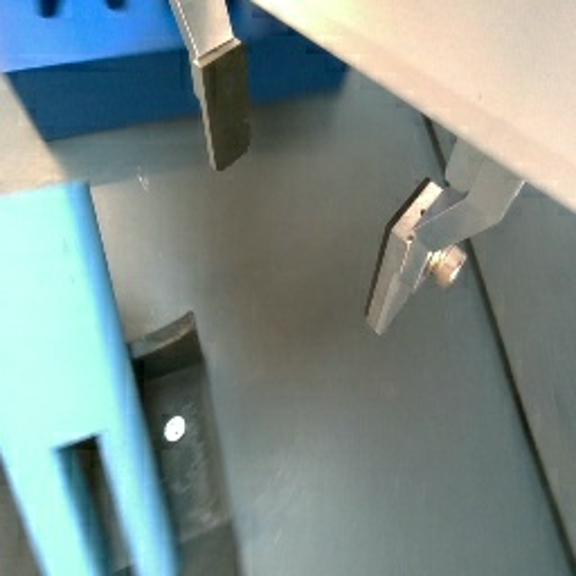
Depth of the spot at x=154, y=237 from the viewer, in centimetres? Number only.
23.7

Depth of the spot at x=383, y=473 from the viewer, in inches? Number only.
8.8

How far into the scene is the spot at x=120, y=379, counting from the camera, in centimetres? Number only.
14.5

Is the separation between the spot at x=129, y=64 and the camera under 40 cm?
Yes

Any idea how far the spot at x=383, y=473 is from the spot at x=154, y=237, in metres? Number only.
0.191

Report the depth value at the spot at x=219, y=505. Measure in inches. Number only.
7.8

